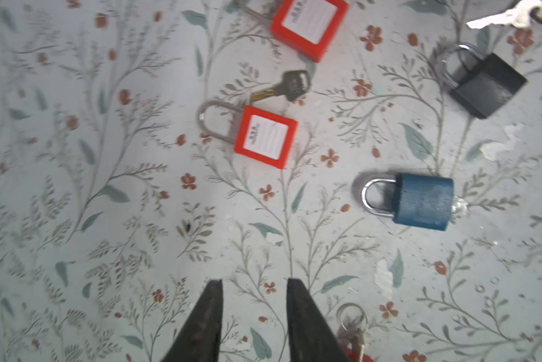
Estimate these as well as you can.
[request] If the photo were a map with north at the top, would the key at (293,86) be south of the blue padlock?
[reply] no
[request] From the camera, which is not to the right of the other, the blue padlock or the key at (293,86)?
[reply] the key
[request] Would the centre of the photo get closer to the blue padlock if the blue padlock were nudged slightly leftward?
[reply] yes
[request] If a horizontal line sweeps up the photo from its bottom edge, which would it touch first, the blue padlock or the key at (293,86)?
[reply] the blue padlock
